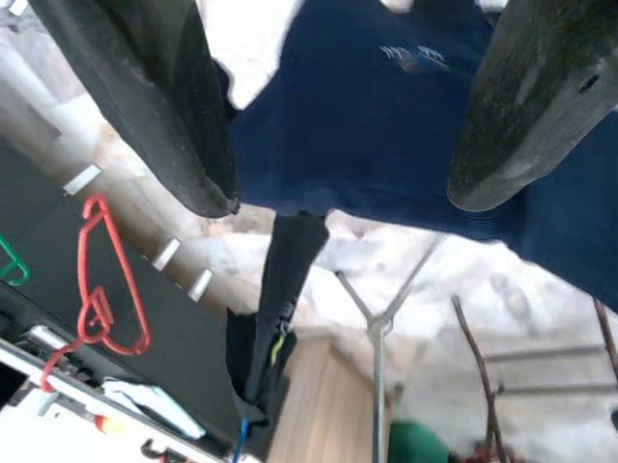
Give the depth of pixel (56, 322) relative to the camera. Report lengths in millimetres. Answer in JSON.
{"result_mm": 1011}
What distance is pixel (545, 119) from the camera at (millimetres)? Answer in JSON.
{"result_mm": 63}
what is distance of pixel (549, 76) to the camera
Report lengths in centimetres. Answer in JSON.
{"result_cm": 6.0}
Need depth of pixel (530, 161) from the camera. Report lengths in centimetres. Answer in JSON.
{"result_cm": 7.1}
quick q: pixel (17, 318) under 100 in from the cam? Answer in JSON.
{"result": true}
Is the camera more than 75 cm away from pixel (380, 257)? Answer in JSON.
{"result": true}
